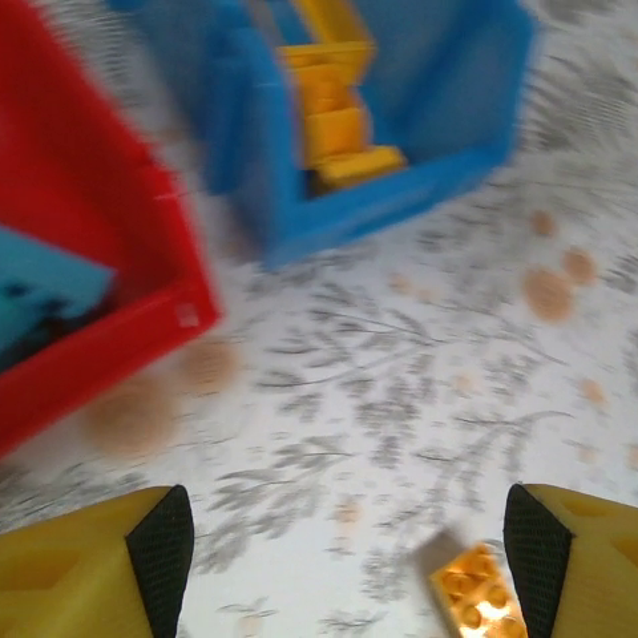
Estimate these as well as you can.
- shift to point the jaws at the blue bin @ column 440, row 92: 2.2 inches to the right / 2.4 inches up.
